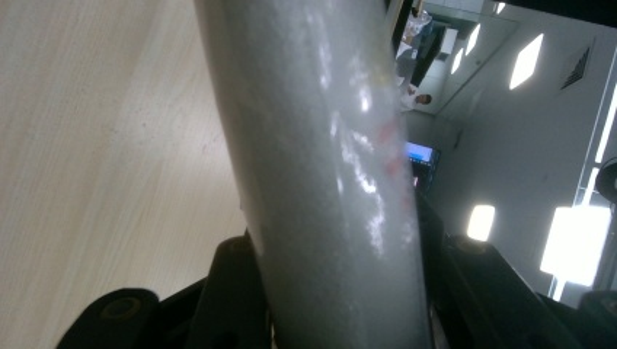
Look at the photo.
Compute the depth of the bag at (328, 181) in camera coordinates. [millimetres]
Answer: around 55 millimetres
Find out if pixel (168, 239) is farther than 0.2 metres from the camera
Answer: yes
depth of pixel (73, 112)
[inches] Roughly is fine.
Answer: around 8 inches
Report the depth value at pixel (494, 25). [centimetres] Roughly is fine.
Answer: around 320 centimetres
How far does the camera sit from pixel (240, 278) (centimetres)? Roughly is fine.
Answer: around 7 centimetres
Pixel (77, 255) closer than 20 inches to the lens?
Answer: yes
